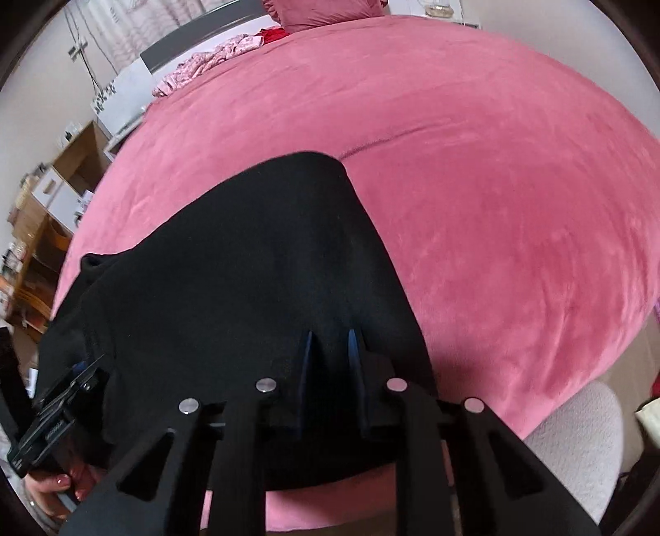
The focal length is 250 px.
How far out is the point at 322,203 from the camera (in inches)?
5.73

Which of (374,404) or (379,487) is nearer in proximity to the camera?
(374,404)

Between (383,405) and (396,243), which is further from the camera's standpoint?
(396,243)

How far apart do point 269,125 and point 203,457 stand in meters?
0.31

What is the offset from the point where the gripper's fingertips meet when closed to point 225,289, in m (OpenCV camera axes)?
(-0.063, -0.029, 0.012)

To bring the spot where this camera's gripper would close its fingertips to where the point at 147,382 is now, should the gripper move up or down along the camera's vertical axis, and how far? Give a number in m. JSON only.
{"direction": "down", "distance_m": 0.037}

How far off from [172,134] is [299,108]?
0.31 metres

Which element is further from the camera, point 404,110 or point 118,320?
point 404,110

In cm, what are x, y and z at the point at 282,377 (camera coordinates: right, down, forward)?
(-1.6, 3.4, 8.1)

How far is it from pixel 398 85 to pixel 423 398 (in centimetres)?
33.7

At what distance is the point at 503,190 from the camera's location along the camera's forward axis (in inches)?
5.71

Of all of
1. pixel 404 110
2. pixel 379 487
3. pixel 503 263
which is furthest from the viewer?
pixel 404 110

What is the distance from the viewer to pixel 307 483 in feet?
0.30

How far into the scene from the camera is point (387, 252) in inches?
5.68

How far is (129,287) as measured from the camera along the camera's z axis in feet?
0.51

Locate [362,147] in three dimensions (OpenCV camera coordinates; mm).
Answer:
(27, -108, 193)

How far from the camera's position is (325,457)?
3.61 inches

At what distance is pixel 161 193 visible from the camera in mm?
261

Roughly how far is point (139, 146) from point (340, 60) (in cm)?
51.6

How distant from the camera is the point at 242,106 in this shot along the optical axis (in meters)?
0.33

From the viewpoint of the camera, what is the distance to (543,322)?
10.1cm

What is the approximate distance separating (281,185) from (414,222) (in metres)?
0.09

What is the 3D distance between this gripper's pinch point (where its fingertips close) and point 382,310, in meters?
0.03

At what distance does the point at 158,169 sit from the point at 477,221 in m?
0.42

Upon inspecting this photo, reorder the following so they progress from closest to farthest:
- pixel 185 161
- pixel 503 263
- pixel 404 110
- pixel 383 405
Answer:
pixel 383 405
pixel 503 263
pixel 404 110
pixel 185 161

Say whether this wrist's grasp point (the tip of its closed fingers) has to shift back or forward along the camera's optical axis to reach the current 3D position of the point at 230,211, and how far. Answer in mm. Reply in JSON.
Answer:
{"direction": "forward", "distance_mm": 24}

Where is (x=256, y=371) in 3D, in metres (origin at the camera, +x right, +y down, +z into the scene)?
(-0.038, 0.049, 0.121)
